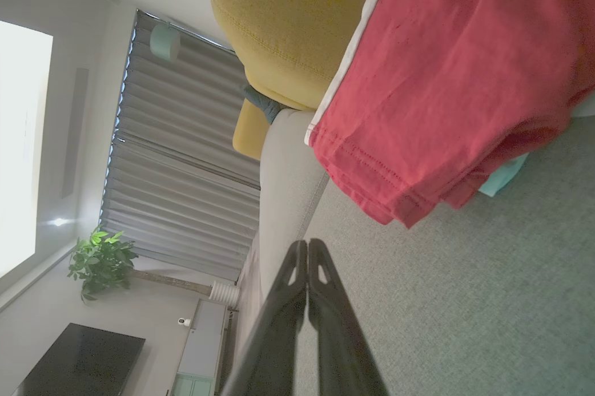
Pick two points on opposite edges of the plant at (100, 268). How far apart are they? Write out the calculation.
Real size ≈ 74.3 cm
Opposite edges: (93, 299), (109, 235)
Size in pixels = √((109 - 93)² + (299 - 235)²) = 66 px
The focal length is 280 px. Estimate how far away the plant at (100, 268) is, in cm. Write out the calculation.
Distance = focal length × real size / size in pixels = 280 × 74.3 / 66 = 315.2 cm
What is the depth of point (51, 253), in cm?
335.9
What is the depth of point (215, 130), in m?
3.611
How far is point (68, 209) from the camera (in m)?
3.454
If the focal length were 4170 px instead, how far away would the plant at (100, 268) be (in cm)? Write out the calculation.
Distance = focal length × real size / size in pixels = 4170 × 74.3 / 66 = 4694.4 cm
